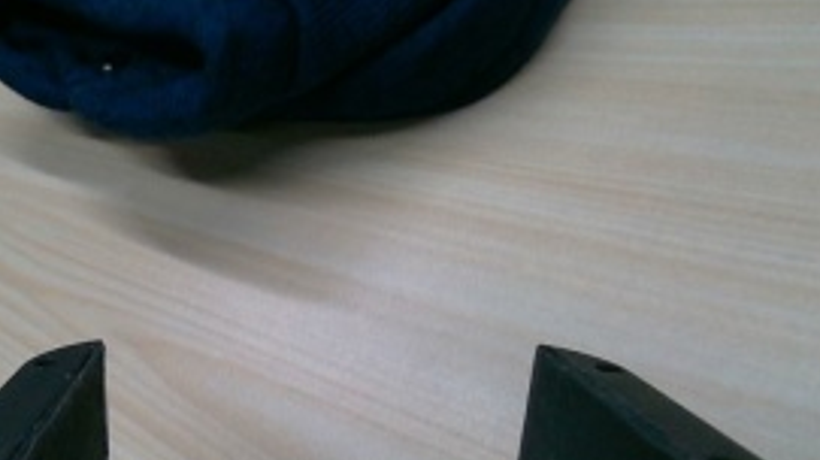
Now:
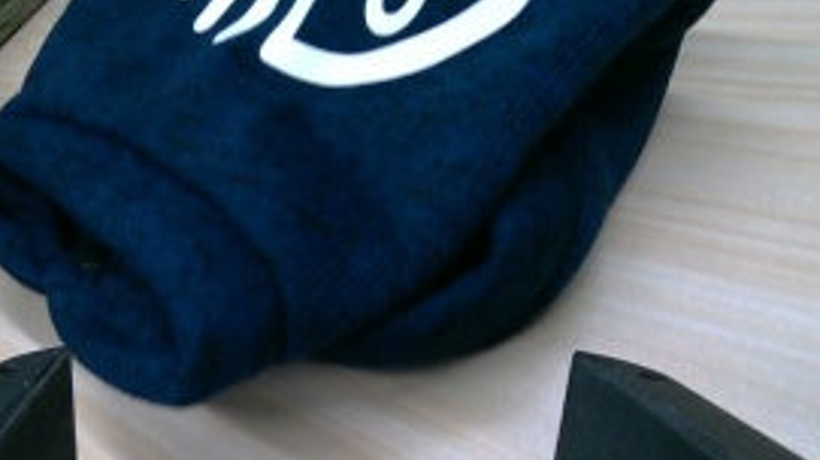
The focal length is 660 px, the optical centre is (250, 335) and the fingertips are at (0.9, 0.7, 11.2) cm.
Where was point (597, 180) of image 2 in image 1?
out of view
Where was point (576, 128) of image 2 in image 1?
out of view
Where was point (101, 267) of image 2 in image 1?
[118, 67]
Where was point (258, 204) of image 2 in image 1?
out of view
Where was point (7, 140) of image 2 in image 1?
out of view
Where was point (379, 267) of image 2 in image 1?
out of view
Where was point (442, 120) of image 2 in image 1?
out of view
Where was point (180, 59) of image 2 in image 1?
out of view
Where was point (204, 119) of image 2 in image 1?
out of view
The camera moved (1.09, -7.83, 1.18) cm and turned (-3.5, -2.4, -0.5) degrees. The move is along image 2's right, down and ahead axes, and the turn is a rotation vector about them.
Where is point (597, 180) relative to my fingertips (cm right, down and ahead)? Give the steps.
Same point in image 1: out of view, so can't triangulate
Depth by eye ~ 15.6 cm
Right of the camera = (x - centre x) * depth / focal length = (597 - 250) * 15.6 / 660 = 8.2 cm
Down from the camera = (y - centre y) * depth / focal length = (180 - 335) * 15.6 / 660 = -3.7 cm
Offset = (right, down, depth) - fingertips = (8.2, -3.7, 15.6) - (0.9, 0.7, 11.2) = (7.3, -4.4, 4.4) cm
Between the fingers? no
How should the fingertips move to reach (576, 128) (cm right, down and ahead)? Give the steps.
Same point in image 1: out of view, so can't triangulate
Depth by eye ~ 15.3 cm
Right of the camera = (x - centre x) * depth / focal length = (576 - 250) * 15.3 / 660 = 7.6 cm
Down from the camera = (y - centre y) * depth / focal length = (128 - 335) * 15.3 / 660 = -4.8 cm
Offset = (right, down, depth) - fingertips = (7.6, -4.8, 15.3) - (0.9, 0.7, 11.2) = (6.7, -5.5, 4.1) cm
Between the fingers? no
